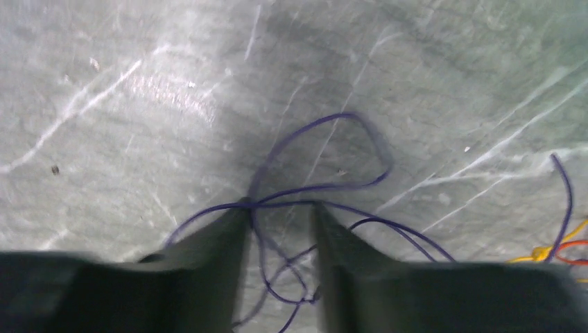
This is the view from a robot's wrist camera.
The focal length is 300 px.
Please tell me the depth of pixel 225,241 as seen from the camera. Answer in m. Roughly 0.092 metres.
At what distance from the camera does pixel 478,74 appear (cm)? Looks like 12.9 centimetres.
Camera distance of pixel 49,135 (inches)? I'd say 5.1 inches.
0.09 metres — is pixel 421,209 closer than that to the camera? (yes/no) no
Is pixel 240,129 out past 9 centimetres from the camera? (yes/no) yes
